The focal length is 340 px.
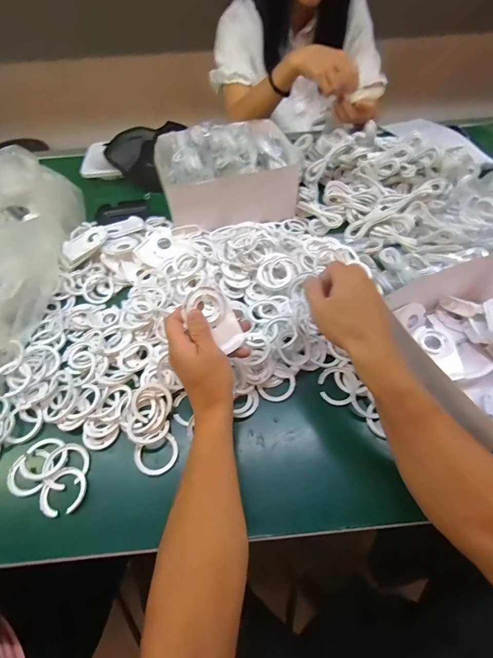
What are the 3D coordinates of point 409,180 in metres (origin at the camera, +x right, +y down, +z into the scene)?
(0.324, -0.295, 0.667)

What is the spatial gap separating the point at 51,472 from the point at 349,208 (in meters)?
0.633

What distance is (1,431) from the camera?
42.9cm

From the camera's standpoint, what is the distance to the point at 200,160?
0.623m

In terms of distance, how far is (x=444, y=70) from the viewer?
4.716ft

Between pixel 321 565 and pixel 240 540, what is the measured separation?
1.494 ft

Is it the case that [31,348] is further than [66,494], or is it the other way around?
[31,348]

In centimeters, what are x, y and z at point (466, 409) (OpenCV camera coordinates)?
(23.0, 8.5, 35.1)

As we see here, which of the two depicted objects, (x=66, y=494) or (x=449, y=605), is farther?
(x=449, y=605)

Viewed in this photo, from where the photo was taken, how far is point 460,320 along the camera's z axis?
487mm

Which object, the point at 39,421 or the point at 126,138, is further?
the point at 126,138

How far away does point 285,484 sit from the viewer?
16.67 inches

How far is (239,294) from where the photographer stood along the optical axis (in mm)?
529

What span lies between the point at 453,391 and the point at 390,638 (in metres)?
0.537

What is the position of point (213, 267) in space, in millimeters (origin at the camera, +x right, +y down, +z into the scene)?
(-53, -99, 539)

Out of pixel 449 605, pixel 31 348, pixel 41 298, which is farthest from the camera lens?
pixel 449 605

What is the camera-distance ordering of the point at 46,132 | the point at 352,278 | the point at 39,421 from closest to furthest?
the point at 352,278 → the point at 39,421 → the point at 46,132

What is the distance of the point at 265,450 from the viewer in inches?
16.98

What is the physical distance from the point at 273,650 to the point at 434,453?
1.743 feet

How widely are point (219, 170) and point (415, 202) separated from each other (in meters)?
0.361

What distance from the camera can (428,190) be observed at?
0.597 metres

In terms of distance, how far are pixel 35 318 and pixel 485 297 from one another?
681 millimetres

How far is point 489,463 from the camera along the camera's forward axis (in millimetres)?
304
